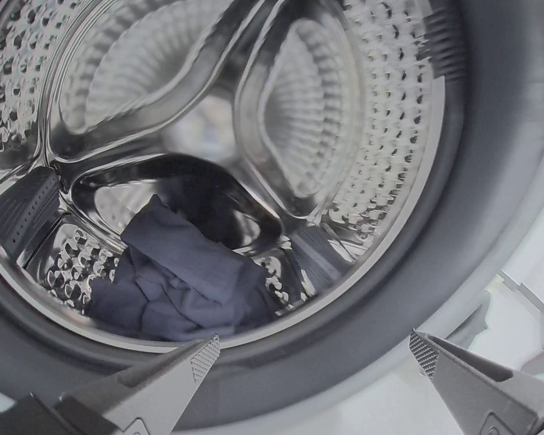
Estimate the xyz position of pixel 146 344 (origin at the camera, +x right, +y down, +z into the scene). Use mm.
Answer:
(-113, 105, 145)

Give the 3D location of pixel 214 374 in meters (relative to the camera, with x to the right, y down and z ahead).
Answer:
(-0.056, 0.132, 0.145)

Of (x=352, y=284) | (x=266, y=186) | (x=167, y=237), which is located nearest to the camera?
(x=352, y=284)

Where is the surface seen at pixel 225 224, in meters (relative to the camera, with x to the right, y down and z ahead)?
(-0.084, 0.011, 0.369)

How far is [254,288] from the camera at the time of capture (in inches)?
8.83

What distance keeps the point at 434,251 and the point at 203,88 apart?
29.2 centimetres

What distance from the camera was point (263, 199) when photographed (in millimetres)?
353

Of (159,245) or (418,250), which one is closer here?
(418,250)

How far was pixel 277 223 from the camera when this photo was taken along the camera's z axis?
39.7 centimetres

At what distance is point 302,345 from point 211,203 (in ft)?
0.845

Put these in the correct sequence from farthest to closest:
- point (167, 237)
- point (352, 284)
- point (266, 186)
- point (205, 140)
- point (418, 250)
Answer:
point (266, 186), point (205, 140), point (167, 237), point (352, 284), point (418, 250)

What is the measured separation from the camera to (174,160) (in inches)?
10.78

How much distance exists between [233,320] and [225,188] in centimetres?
19.9

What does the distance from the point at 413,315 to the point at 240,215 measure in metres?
0.306

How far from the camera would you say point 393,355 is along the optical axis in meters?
0.110

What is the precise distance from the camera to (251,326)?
0.633 ft

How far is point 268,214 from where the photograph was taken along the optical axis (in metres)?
0.378

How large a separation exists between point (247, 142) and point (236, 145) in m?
0.016

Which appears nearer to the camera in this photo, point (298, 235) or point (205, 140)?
point (205, 140)

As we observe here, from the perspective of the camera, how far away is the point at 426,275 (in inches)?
4.38

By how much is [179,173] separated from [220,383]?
266 millimetres

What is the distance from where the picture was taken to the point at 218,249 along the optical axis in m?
0.235
